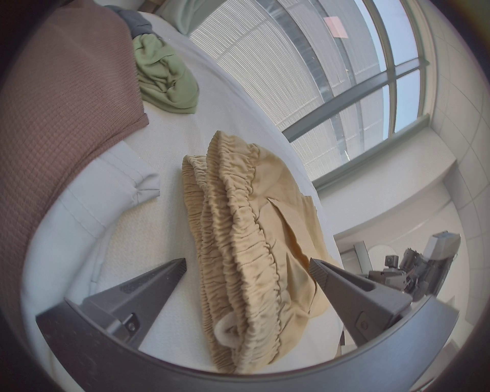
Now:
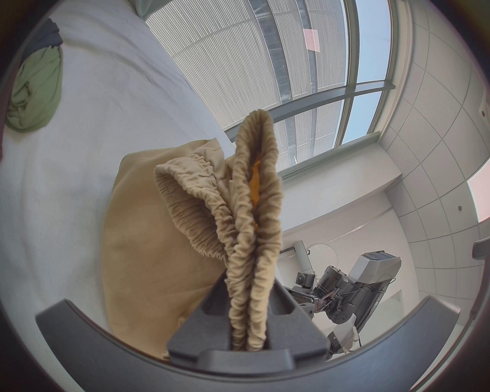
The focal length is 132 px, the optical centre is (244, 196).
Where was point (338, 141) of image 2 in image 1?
[391, 129]
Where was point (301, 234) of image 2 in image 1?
[362, 234]
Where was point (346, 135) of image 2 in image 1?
[397, 122]
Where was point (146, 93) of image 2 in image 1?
[237, 102]
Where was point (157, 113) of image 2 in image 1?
[251, 119]
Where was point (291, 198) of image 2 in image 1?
[350, 196]
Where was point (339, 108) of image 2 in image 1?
[382, 93]
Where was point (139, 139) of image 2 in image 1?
[256, 140]
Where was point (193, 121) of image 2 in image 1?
[267, 126]
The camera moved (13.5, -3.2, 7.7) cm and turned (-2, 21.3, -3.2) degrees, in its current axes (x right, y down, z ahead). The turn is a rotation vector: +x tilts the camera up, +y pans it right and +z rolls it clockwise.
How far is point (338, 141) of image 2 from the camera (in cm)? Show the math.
In image 1: (391, 129)
Lens distortion: too large to triangulate
Depth: about 191.6 cm
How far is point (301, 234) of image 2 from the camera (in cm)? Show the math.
In image 1: (362, 234)
Lens distortion: too large to triangulate
Depth: about 239.3 cm
